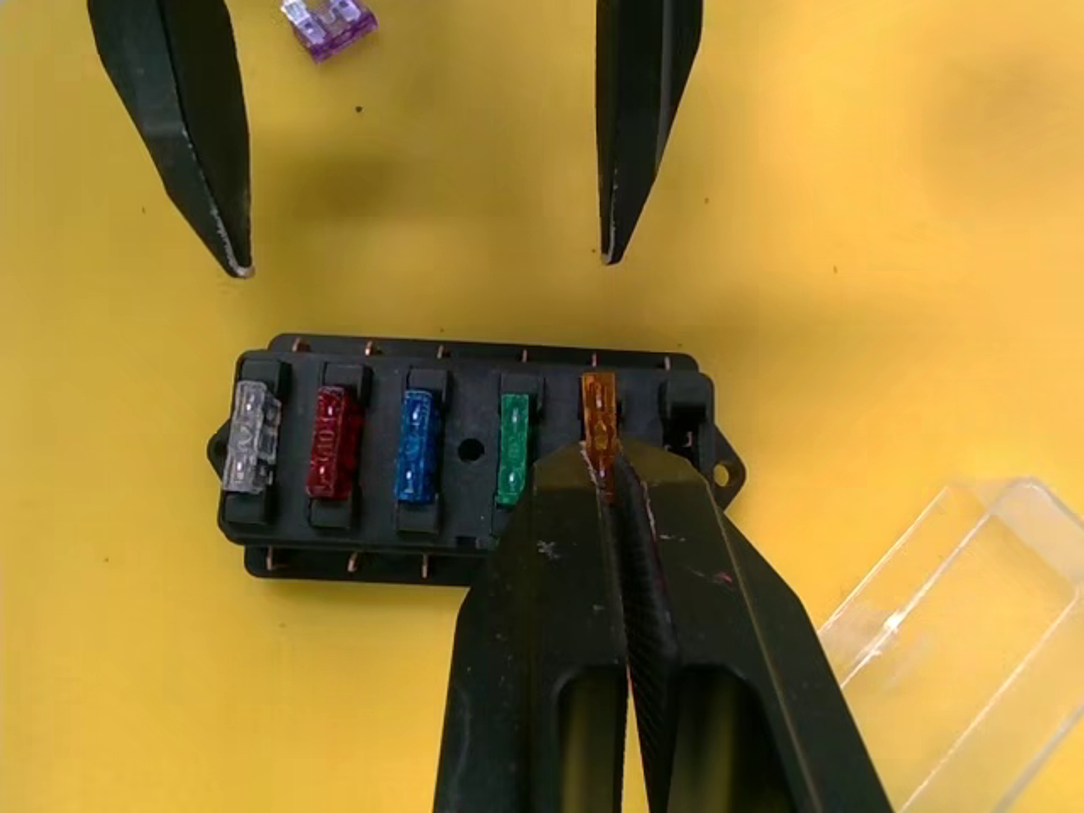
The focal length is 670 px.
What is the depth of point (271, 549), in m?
0.126
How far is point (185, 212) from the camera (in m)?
0.115
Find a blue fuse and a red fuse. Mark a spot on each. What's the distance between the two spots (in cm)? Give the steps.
Blue fuse: at (419, 427), depth ~ 11.6 cm
Red fuse: at (336, 431), depth ~ 11.3 cm
Gap across the image ~ 1.4 cm
Depth gap = 11.6 - 11.3 = 0.3 cm
Distance = sqrt(gap across the image**2 + depth gap**2) = sqrt(1.4**2 + 0.3**2) = 1.4 cm
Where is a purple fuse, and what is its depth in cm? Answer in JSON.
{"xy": [326, 26], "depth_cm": 15.2}
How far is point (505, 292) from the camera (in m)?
0.147
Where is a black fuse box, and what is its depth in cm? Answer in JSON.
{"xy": [363, 537], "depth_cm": 11.6}
